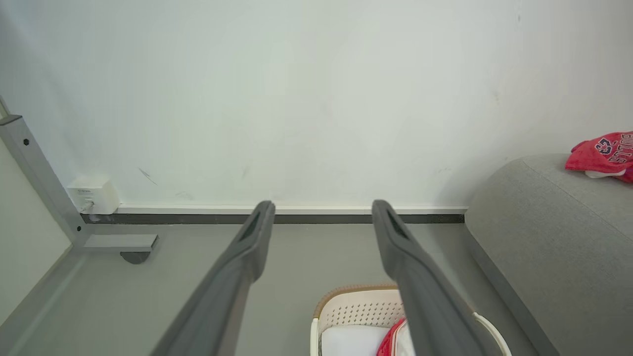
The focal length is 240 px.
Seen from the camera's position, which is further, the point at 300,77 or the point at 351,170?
the point at 351,170

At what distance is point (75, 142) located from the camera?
0.57 metres

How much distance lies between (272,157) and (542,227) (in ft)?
2.01

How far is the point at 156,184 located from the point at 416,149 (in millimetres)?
729

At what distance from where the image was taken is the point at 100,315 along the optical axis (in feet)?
1.66

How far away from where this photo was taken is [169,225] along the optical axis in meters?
0.73

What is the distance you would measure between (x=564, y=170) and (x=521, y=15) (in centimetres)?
34.9

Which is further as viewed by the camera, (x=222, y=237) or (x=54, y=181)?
(x=222, y=237)

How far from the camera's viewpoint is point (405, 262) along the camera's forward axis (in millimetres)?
73

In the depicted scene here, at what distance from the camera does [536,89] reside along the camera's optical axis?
0.60 m

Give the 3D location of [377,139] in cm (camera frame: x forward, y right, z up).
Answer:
(64.3, 15.9, 13.1)

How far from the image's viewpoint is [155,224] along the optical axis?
72.8 centimetres

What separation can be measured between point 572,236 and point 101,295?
983mm

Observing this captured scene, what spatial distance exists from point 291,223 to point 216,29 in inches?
21.43

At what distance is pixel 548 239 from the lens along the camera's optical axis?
0.45m

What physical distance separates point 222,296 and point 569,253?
590mm

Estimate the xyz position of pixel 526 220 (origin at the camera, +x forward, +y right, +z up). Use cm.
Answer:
(49.3, 43.8, -6.7)

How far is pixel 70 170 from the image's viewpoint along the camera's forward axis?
61.5 cm

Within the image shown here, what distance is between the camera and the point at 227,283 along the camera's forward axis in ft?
0.22

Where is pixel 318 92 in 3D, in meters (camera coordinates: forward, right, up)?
(0.562, 0.004, 0.224)

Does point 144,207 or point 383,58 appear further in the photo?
point 144,207
